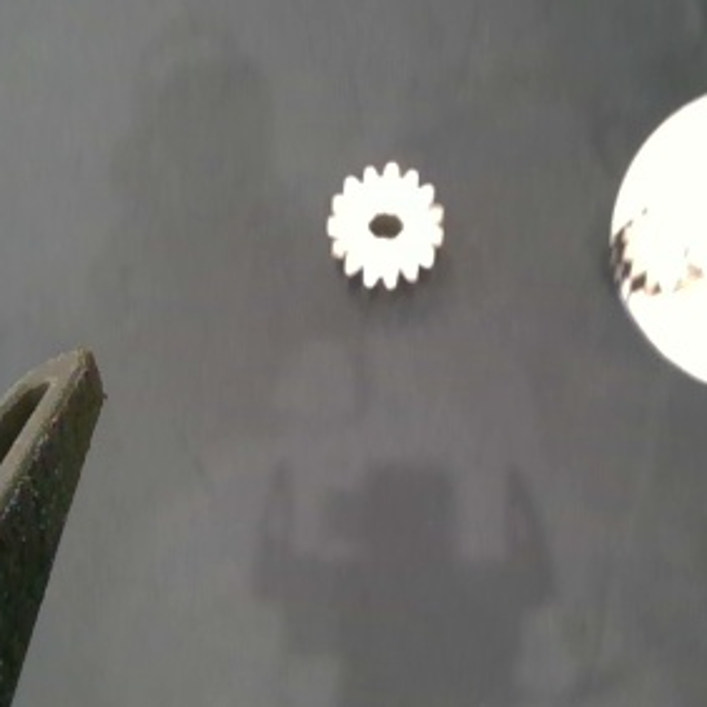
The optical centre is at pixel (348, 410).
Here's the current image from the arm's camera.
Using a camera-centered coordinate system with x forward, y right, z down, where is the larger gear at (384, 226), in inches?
(14.8, 0.7, -3.3)
